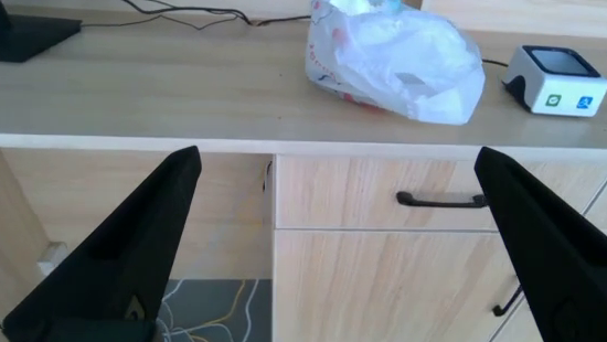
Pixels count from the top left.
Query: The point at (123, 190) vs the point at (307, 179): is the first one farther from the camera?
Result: Yes.
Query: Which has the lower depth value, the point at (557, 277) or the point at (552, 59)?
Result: point at (557, 277)
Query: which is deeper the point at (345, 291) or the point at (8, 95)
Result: point at (345, 291)
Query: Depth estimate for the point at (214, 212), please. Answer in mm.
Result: 1161
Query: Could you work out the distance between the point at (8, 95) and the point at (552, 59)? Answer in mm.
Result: 753
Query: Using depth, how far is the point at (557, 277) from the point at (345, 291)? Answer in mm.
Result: 565
